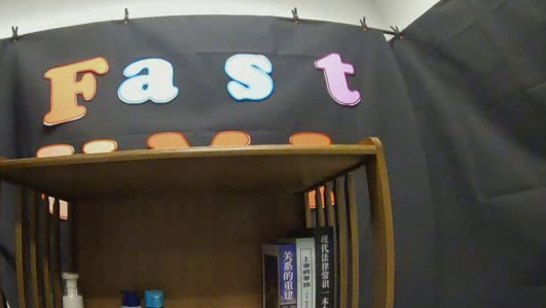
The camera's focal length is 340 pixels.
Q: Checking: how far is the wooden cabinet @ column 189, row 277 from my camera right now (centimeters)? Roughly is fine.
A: 69 centimeters.
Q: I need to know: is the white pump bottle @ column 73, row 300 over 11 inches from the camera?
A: Yes.
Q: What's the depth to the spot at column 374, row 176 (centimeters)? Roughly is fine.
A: 49 centimeters.
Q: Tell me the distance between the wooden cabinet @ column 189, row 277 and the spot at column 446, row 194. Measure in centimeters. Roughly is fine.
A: 123 centimeters.
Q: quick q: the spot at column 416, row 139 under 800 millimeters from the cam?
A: No.
